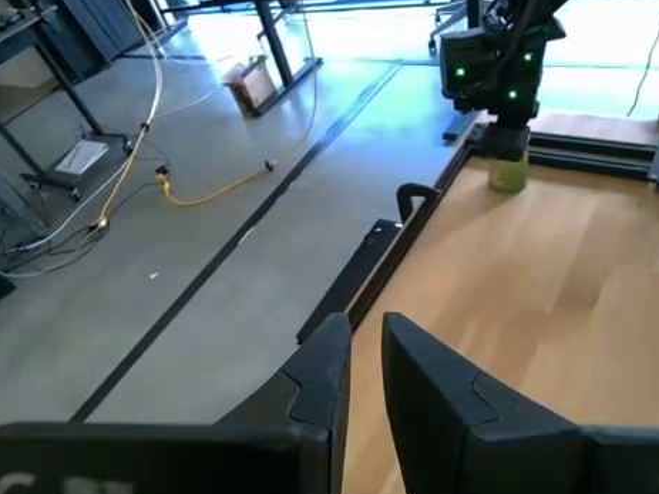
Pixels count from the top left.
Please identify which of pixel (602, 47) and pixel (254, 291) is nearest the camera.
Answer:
pixel (254, 291)
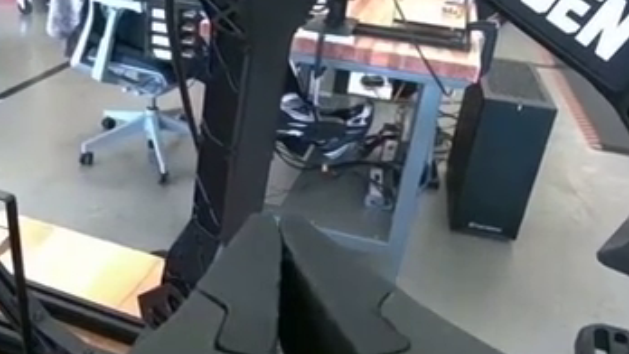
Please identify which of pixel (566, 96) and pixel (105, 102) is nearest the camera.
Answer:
pixel (105, 102)
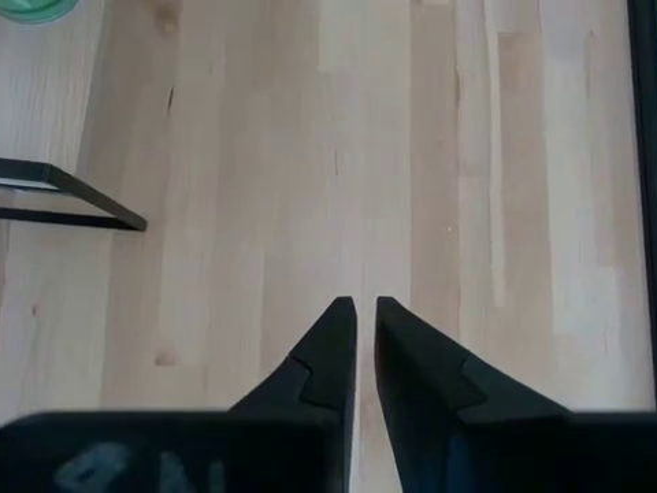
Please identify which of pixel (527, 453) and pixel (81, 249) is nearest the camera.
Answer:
pixel (527, 453)
